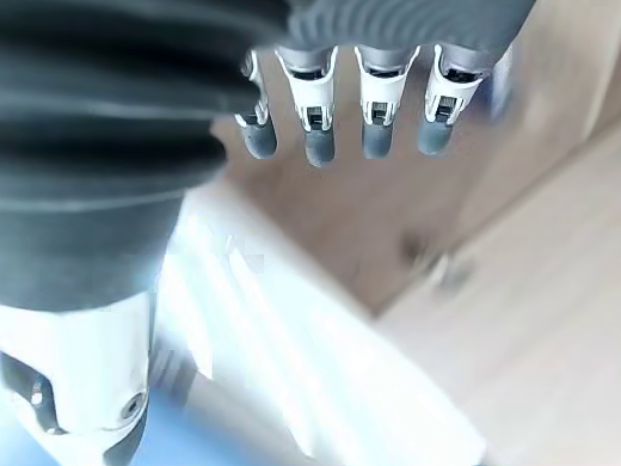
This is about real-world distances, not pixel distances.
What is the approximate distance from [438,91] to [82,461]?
16.6cm

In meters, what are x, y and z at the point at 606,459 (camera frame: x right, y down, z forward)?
(0.317, 0.243, 0.406)

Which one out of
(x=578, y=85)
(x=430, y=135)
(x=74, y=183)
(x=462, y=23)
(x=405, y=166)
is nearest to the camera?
(x=74, y=183)

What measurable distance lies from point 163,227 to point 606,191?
0.57 meters

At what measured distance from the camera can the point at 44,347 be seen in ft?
0.18

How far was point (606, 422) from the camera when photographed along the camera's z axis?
414 millimetres

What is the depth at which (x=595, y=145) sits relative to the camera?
0.49 m

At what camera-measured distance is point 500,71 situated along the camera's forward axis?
1.659 ft

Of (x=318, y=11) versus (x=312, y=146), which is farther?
(x=312, y=146)

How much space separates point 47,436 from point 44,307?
80mm

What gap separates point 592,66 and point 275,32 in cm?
50.1

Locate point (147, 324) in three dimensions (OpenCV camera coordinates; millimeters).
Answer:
(-31, 18, 71)

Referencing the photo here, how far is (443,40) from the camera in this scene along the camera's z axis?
2.87 inches

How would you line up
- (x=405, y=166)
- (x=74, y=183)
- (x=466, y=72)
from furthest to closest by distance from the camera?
(x=405, y=166) > (x=466, y=72) > (x=74, y=183)

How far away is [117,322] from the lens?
0.205ft

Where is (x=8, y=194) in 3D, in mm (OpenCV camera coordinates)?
(-32, -4, 39)

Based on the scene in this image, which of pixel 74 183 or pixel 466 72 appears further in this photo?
pixel 466 72

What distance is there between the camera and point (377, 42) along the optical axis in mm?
69

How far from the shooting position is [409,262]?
49.8 centimetres

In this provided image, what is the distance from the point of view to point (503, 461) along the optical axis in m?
0.42

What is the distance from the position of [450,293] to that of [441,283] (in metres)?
0.02

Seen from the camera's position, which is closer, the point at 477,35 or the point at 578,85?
the point at 477,35

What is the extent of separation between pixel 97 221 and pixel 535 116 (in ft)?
1.98
